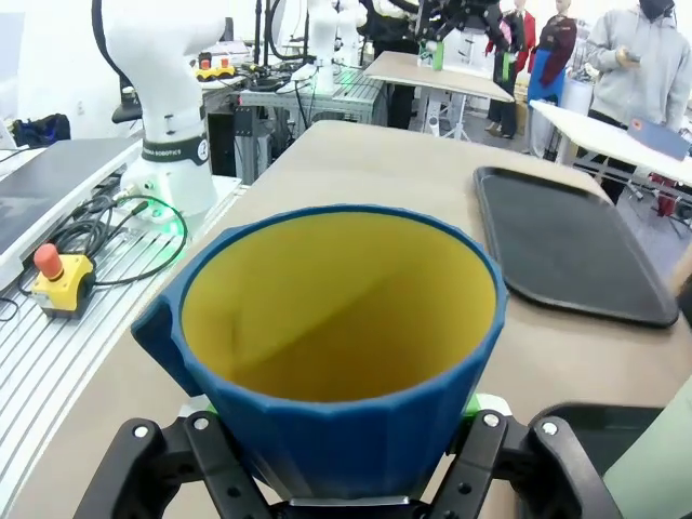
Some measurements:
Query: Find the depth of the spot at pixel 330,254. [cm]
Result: About 13.0 cm
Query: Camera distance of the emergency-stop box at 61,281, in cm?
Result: About 44.2 cm
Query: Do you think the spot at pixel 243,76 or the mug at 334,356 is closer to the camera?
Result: The mug at 334,356
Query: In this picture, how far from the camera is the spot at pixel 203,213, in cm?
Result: About 69.4 cm
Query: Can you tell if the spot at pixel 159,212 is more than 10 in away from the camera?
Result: Yes
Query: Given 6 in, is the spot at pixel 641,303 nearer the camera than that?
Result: No
